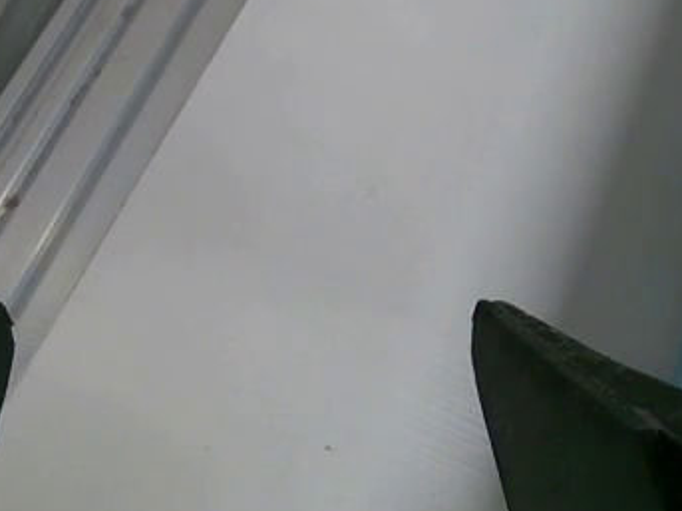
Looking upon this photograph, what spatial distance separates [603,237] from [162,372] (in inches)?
8.37

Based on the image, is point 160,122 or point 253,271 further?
point 160,122

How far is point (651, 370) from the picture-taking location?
0.358 meters

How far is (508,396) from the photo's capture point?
0.437 feet

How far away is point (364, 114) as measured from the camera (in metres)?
0.384

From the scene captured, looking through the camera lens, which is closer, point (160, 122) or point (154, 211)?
point (154, 211)

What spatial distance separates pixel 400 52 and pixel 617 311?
0.531 feet

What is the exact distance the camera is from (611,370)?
0.354ft

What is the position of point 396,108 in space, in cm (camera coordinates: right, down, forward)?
(2.7, -7.3, 38.7)

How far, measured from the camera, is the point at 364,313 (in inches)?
13.94

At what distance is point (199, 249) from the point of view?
35.7 centimetres

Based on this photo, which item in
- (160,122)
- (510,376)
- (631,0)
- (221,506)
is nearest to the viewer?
(510,376)

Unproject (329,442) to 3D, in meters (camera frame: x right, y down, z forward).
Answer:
(-0.006, 0.080, 0.336)

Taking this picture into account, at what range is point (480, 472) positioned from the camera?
338 millimetres

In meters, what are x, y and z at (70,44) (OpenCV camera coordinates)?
(-0.147, -0.115, 0.408)

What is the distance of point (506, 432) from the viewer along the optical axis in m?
0.135

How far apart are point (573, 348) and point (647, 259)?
277 millimetres

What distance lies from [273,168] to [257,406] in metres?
0.113

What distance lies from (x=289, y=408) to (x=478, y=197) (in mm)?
133

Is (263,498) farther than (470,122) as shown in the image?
No

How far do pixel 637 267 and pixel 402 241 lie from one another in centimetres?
10.9

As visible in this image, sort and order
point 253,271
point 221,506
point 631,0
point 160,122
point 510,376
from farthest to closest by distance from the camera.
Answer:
point 631,0
point 160,122
point 253,271
point 221,506
point 510,376

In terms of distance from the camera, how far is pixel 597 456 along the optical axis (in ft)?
0.324
